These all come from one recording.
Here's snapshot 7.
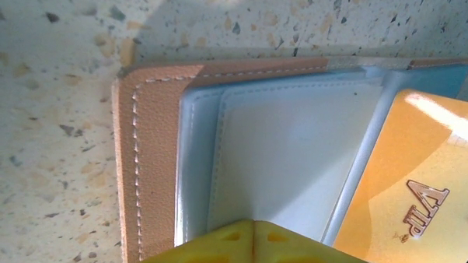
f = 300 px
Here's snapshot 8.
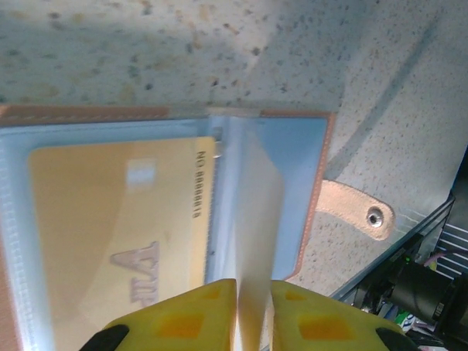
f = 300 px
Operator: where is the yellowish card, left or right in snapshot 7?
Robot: right
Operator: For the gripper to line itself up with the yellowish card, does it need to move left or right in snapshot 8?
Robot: left
